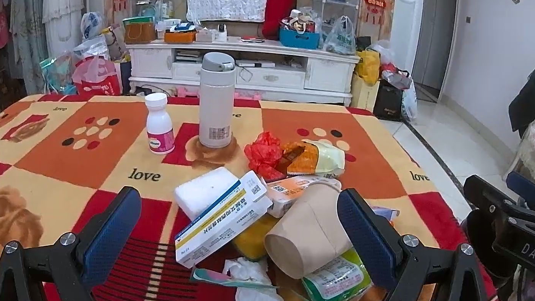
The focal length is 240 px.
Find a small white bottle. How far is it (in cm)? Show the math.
Location: (160, 134)
Edges: (155, 92), (162, 154)
Apparent size = sqrt((162 - 155)**2 + (154 - 92)**2) = 62 px
Physical size ~ 11.3 cm
Depth = focal length * physical size / apparent size = 240 * 11.3 / 62 = 43.7 cm
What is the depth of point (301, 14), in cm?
167.4
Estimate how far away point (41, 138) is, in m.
0.424
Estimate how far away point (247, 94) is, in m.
1.876
